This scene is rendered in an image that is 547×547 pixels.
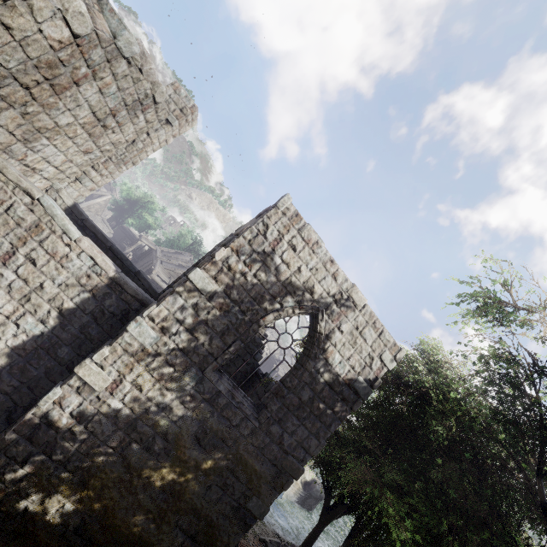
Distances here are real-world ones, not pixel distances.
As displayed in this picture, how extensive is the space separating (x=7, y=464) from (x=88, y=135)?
8663mm

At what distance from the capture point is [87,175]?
990 cm

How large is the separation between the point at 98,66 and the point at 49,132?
2.29 m

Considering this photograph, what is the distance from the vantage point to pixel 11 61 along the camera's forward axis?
5.23 m

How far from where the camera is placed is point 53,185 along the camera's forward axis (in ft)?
30.6

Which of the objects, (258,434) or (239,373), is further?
(239,373)

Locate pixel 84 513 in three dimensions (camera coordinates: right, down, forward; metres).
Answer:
(-4.12, 5.22, 5.95)

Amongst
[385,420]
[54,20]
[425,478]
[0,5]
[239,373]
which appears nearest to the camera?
[0,5]

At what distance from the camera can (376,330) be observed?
8.17 metres

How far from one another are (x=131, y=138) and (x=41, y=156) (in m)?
3.14

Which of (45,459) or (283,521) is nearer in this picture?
(45,459)

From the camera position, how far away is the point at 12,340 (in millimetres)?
6531

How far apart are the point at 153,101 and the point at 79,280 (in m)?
6.46

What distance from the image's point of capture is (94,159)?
974 cm

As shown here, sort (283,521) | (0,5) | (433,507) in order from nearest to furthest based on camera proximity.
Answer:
(0,5)
(433,507)
(283,521)

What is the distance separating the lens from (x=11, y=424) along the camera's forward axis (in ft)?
20.4

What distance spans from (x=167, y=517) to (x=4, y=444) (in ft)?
12.6

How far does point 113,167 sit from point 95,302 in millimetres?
6139

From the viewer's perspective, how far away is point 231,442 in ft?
22.7

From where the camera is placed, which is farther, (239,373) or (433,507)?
(239,373)

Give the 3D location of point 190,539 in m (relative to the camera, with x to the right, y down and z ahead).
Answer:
(-2.03, 6.49, 6.67)

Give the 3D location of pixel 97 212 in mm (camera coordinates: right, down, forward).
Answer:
(-21995, -7653, 34250)

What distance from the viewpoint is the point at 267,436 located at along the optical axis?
23.6 feet
